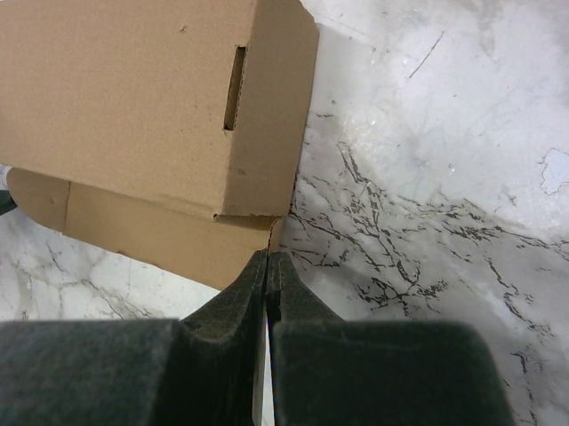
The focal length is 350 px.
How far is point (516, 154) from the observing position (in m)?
0.133

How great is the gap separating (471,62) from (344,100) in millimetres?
53

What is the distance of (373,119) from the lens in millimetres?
157

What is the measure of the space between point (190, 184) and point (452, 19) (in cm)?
12.5

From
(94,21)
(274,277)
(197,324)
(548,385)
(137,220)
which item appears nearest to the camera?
(197,324)

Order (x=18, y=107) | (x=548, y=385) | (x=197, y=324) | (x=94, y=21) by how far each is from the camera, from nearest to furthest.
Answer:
(x=197, y=324), (x=548, y=385), (x=94, y=21), (x=18, y=107)

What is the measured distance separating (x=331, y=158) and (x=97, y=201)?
0.548 feet

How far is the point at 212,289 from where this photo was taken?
201 millimetres

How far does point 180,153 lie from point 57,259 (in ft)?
0.649

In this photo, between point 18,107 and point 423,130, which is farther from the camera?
point 18,107

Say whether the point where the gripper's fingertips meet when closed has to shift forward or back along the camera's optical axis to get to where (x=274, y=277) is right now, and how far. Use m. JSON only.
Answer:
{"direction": "back", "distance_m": 0.039}

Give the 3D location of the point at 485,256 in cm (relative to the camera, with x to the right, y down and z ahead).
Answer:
(8.0, 1.7, 13.9)

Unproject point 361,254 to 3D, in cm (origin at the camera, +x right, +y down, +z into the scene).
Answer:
(3.5, 1.8, 16.2)

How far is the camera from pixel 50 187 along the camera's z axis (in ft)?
0.812

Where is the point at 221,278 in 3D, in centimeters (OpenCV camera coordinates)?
(-3.6, 3.6, 19.5)

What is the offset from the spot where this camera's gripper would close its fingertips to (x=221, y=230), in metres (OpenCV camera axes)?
(-0.029, -0.010, 0.044)

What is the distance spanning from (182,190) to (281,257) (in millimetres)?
46

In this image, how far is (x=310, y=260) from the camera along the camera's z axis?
0.173m

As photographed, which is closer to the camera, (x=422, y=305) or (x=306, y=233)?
(x=422, y=305)

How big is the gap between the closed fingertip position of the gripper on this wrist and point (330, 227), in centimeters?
3.6

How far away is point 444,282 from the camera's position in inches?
5.75

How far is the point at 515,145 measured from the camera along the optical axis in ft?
0.437

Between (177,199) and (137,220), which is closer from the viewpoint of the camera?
(177,199)

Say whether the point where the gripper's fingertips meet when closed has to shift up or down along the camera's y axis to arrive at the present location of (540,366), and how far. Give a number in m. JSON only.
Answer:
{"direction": "down", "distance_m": 0.040}

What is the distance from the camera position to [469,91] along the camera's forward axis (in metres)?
0.139

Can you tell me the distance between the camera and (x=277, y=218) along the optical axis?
0.175 meters

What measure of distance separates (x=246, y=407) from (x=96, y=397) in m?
0.048
